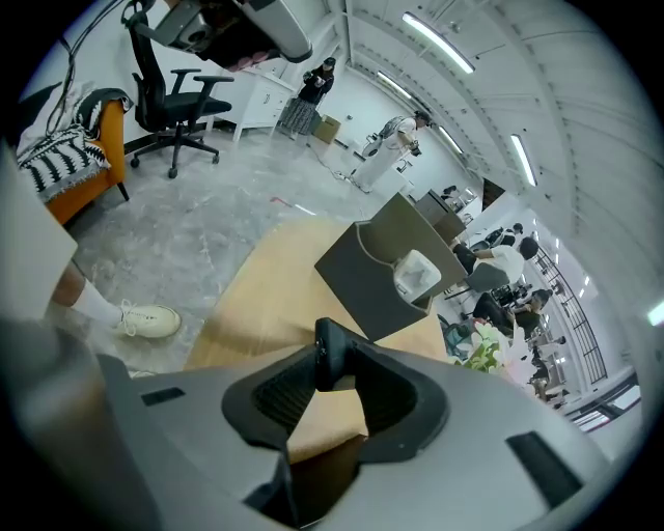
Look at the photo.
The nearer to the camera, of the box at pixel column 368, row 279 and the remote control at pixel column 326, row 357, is the remote control.
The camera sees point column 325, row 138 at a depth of 3669 mm.
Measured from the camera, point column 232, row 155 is 1129 mm away.
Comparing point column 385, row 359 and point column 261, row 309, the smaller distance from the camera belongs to point column 385, row 359.
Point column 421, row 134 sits 4018 mm from the camera.
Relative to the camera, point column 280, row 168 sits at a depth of 1412 mm.
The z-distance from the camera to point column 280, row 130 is 2409 mm.
